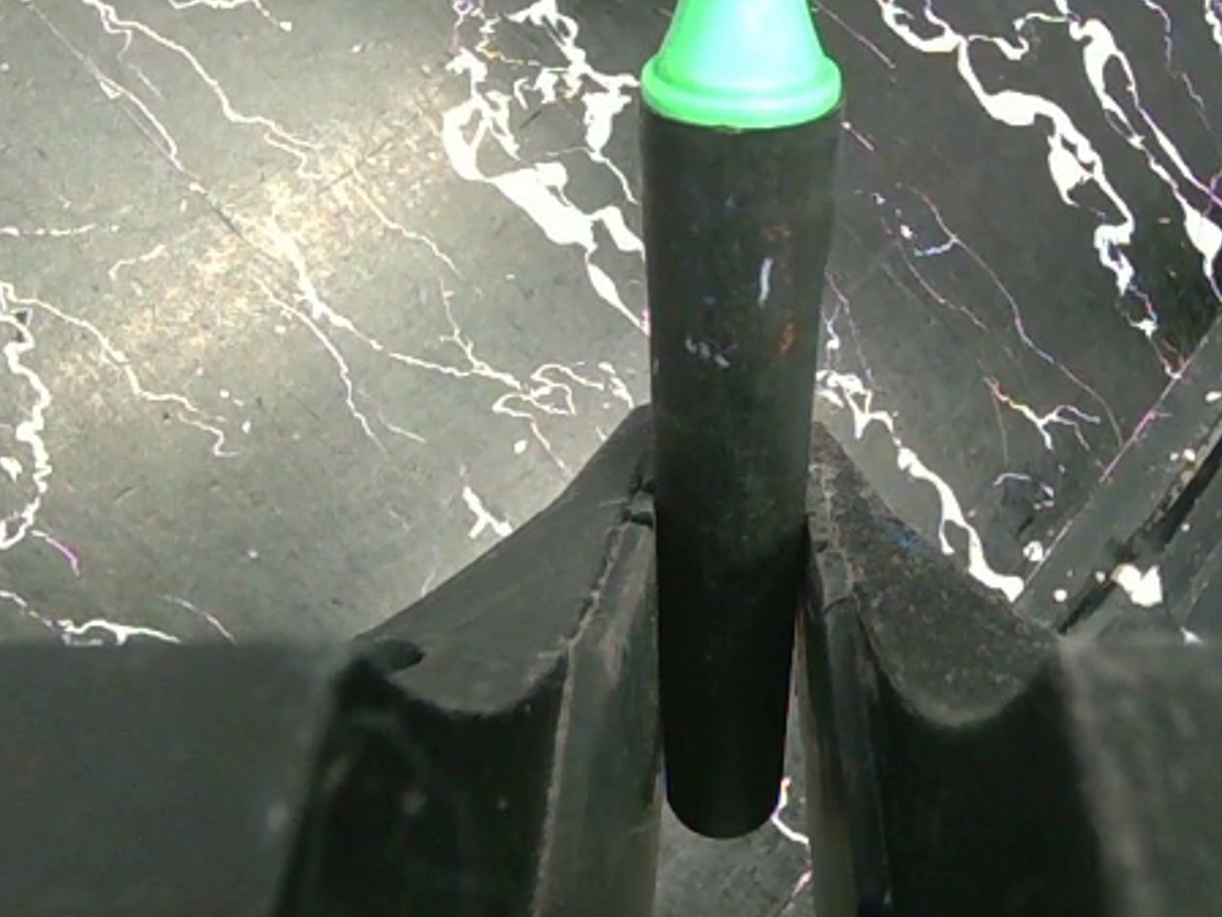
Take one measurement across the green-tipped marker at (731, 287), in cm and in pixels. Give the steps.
Actual size ≈ 1.4 cm
Edge pixels: (649, 287), (820, 287)
Size in the image = 820 - 649 = 171 px
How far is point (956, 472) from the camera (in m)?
0.36
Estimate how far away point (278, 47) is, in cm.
29.6
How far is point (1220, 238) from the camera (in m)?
0.42
